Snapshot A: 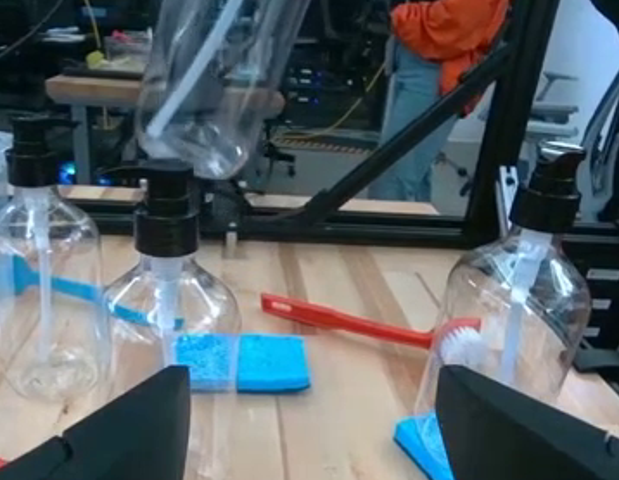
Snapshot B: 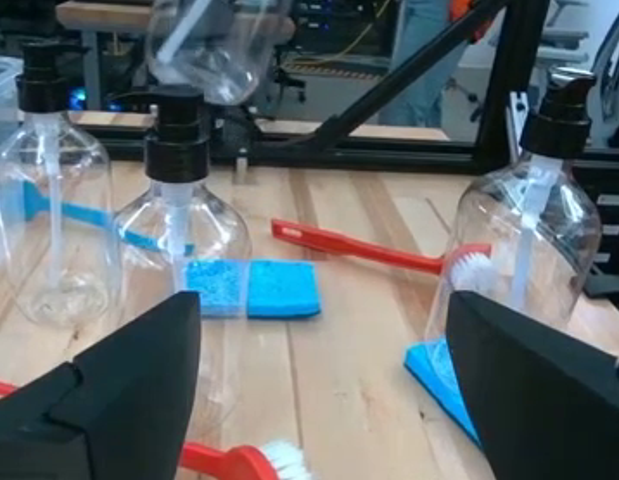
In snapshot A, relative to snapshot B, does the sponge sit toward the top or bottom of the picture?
bottom
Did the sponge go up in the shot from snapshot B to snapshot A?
no
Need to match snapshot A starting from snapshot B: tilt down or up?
up
